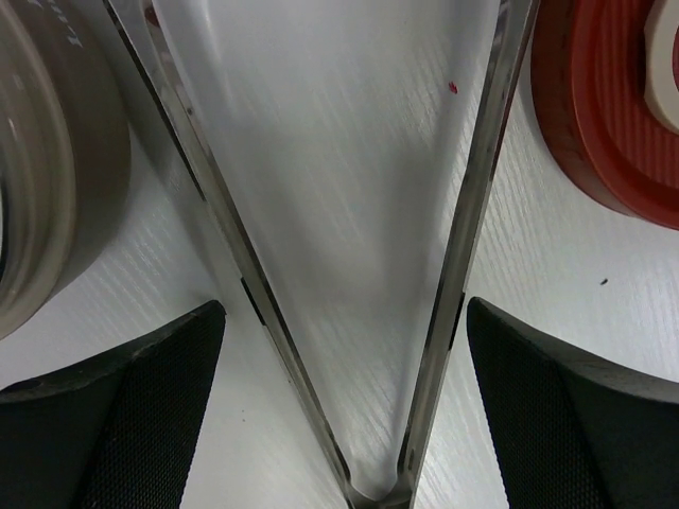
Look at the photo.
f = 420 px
distance from pixel column 539, row 226 to pixel column 243, row 167?
[1] 103 millimeters
[2] 206 millimeters
Answer:
[1]
As seen in the photo, which lies farther from the camera: pixel column 573, row 367 or pixel column 245, row 384?
[1] pixel column 573, row 367
[2] pixel column 245, row 384
Answer:
[2]
How far do you reckon pixel column 319, row 469 is from pixel column 170, row 378?
[1] 188 millimeters
[2] 106 millimeters
[3] 333 millimeters
Answer:
[2]
Compute the norm of the vector from pixel column 103, row 470 to pixel column 573, row 367.
[1] 203 millimeters
[2] 43 millimeters
[3] 94 millimeters
[4] 440 millimeters
Answer:
[3]
